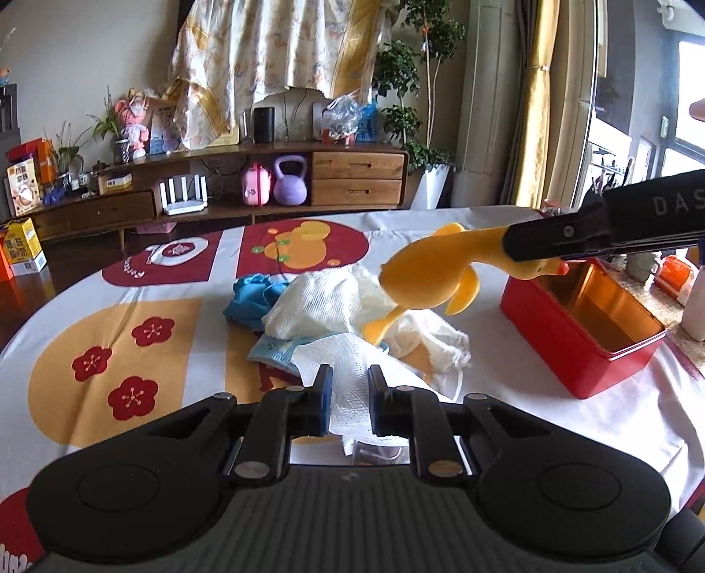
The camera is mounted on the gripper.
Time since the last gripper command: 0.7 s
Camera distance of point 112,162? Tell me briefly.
Roughly 58.3 inches from the viewpoint.
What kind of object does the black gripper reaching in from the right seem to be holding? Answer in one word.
Toy
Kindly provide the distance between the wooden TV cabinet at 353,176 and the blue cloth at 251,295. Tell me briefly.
Best guess: 57.9 inches.
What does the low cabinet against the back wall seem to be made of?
It seems to be made of wood.
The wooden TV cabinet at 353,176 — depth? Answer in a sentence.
It's about 66.3 inches away.
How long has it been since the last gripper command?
It has been 0.7 s since the last gripper command.
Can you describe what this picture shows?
Black robot grippers work over a table with a patterned cloth, where crumpled white and blue items, a yellow toy and a red container can be seen, with a cabinet and curtains behind.
